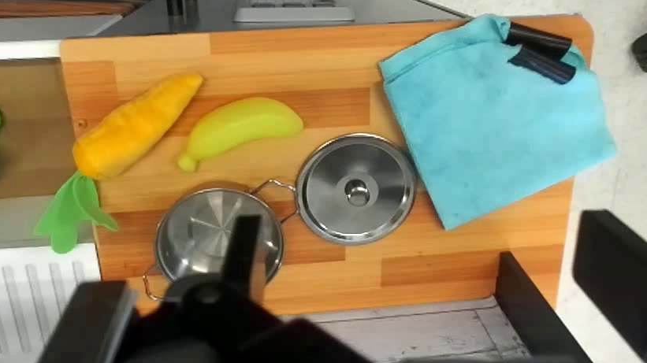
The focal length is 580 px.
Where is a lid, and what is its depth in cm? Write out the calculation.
Location: (355, 175)
Edges: (303, 221), (407, 158)
Size in pixels = sqrt((407 - 303)^2 + (221 - 158)^2) = 122 px
True size: about 9.7 cm
Depth = focal length * true size / size in pixels = 580 * 9.7 / 122 = 46.1 cm
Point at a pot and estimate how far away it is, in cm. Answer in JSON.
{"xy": [206, 227], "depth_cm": 46.4}
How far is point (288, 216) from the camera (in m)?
0.463
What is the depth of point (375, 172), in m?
0.460
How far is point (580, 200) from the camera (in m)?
1.083
